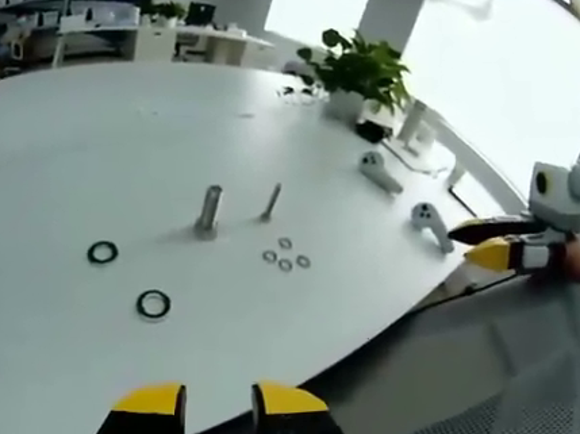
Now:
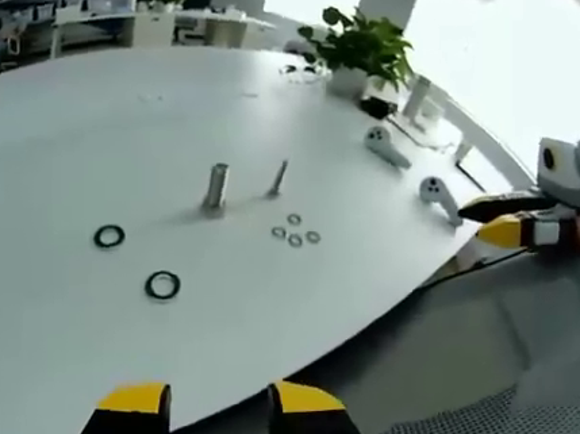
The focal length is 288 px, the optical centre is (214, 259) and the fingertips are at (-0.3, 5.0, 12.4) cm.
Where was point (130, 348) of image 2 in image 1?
[120, 364]
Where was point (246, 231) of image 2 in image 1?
[238, 254]
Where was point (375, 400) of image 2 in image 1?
[362, 421]
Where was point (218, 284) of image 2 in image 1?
[208, 305]
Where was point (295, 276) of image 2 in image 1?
[283, 300]
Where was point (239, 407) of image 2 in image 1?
[228, 425]
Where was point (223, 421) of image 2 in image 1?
out of view
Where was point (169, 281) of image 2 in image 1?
[160, 300]
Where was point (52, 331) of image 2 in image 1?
[44, 345]
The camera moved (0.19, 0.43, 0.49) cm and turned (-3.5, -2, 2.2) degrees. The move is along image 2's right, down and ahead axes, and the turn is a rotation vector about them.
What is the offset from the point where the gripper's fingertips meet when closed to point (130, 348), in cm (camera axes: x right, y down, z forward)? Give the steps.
Same point in image 1: (120, 364)
Lens distortion: too large to triangulate
Depth ≈ 23.9 cm
Right of the camera ≈ -7.5 cm
Down from the camera ≈ 7.9 cm
Offset = (right, down, depth) - fingertips = (-7.5, 7.9, 23.9) - (-0.3, 5.0, 12.4) = (-7.2, 2.9, 11.5) cm
If I closed now, would that point be between the fingertips? no
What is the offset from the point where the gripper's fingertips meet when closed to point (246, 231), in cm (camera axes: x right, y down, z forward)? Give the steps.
Same point in image 1: (238, 254)
Lens distortion: small
Corrected for the turn = (238, 254) rotated by (3.5, 2, -2.2) degrees = (248, 235)
Disparity in y = 235 - 231 = 4 px, too small to triangulate
Depth ≈ 34.1 cm
Right of the camera = (x - centre x) * depth / focal length = (246 - 214) * 34.1 / 288 = 3.8 cm
Down from the camera = (y - centre y) * depth / focal length = (231 - 259) * 34.1 / 288 = -3.3 cm
Offset = (right, down, depth) - fingertips = (3.8, -3.3, 34.1) - (-0.3, 5.0, 12.4) = (4.1, -8.3, 21.7) cm
If I closed now, would that point be between the fingertips? no
